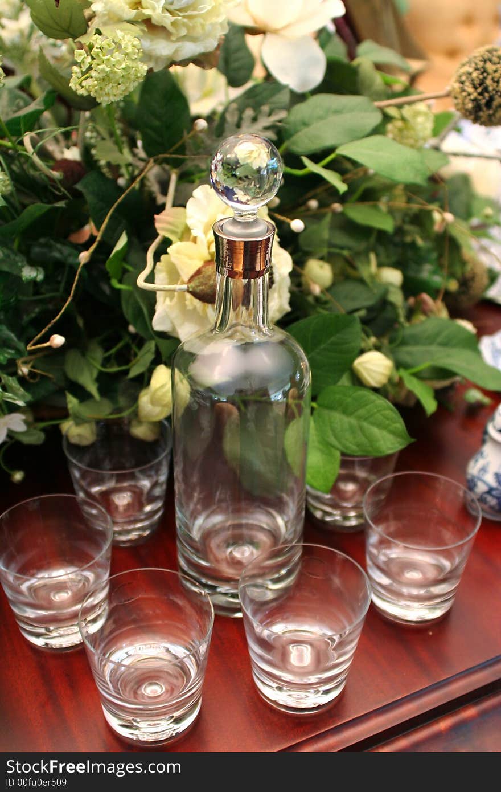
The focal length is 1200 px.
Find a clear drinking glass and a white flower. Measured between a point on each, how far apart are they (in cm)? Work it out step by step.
Clear drinking glass: at (302, 623), depth ≈ 78.6 cm
White flower: at (191, 261), depth ≈ 77.4 cm
Gap across the image ≈ 24.8 cm
Depth gap = 78.6 - 77.4 = 1.2 cm
Distance = √(gap across the image² + depth gap²) = √(24.8² + 1.2²) = 24.8 cm
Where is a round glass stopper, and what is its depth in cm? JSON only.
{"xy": [246, 174], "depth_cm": 69.1}
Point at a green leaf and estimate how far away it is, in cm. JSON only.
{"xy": [328, 122], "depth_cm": 86.4}
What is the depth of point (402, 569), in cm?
82.3
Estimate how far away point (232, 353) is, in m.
0.757
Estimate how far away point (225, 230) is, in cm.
71.0
